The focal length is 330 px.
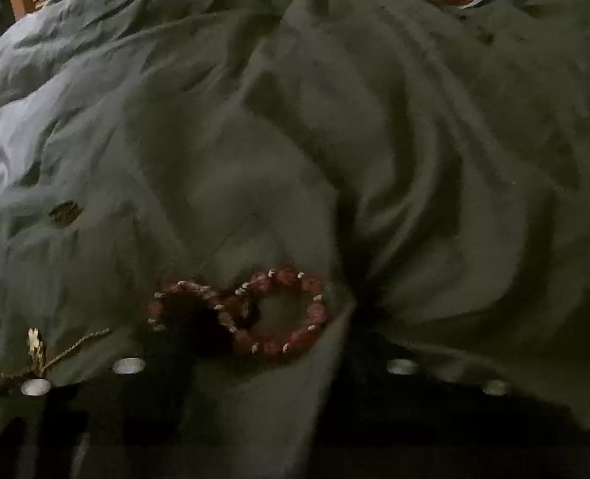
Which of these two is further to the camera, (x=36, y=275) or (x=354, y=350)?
(x=36, y=275)

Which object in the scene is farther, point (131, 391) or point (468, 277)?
point (468, 277)

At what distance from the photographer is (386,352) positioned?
85mm

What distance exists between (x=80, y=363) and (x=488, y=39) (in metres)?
0.363

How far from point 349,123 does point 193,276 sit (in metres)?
0.098

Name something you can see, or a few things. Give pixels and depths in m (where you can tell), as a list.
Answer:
- pink bead bracelet [282, 313]
- rumpled grey duvet [372, 122]: 0.144 m

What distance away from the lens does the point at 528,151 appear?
0.409ft

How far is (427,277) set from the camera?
0.336 ft

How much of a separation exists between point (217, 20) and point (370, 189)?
232 mm

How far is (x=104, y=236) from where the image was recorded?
0.132 meters

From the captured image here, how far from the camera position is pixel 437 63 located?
153mm

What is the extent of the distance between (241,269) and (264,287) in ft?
0.040

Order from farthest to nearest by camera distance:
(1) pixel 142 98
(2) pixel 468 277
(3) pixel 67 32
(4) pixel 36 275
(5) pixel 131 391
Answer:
(3) pixel 67 32 → (1) pixel 142 98 → (4) pixel 36 275 → (2) pixel 468 277 → (5) pixel 131 391

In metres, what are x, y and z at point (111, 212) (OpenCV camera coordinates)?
(-0.089, -0.013, 0.140)

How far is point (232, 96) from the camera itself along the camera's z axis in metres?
0.187

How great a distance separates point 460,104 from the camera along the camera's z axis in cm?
13.3

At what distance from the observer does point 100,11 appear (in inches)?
9.01

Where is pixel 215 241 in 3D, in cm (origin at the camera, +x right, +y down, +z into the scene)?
(-3.1, 0.1, 12.6)
